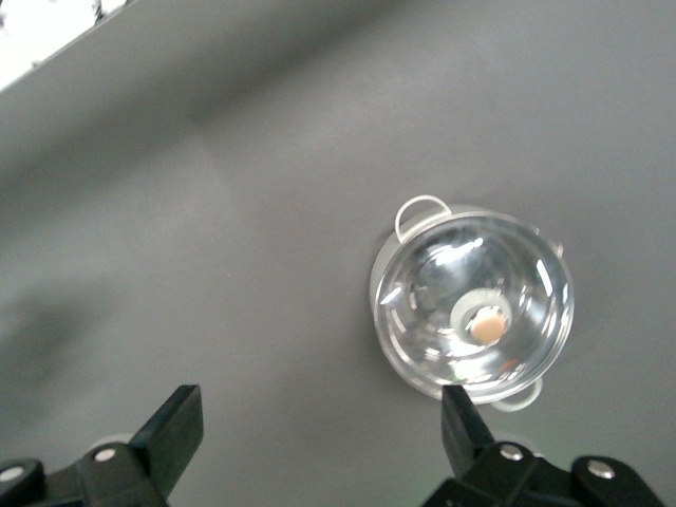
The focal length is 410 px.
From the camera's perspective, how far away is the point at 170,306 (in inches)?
25.40

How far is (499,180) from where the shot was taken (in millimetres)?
602

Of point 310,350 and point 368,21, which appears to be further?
point 310,350

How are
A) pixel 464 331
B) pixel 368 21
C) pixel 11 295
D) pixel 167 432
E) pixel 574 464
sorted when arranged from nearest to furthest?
pixel 574 464 < pixel 167 432 < pixel 464 331 < pixel 368 21 < pixel 11 295

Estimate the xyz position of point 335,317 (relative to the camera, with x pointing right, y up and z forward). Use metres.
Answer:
(-0.009, -0.098, 0.641)

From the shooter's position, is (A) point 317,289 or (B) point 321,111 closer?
(B) point 321,111

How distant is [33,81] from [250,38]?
1.079ft

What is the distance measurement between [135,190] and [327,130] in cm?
30.6

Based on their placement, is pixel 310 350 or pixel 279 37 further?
pixel 310 350

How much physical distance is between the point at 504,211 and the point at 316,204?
0.281 metres

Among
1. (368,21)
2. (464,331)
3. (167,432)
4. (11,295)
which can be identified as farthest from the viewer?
(11,295)

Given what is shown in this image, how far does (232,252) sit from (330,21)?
365 mm

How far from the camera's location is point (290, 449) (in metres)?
0.679

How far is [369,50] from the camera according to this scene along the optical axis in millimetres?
580

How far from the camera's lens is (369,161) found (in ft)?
1.977

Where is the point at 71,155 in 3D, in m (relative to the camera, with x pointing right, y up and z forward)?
(-0.408, 0.150, 0.612)

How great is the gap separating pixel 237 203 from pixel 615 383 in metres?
0.660

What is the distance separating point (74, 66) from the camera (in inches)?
23.33

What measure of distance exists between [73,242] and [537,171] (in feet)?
2.345

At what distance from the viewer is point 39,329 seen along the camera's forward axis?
657 millimetres

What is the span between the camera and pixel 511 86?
1.908 feet

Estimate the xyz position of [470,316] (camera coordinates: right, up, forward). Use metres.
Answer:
(0.142, -0.067, 0.448)

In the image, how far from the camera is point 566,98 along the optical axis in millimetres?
582
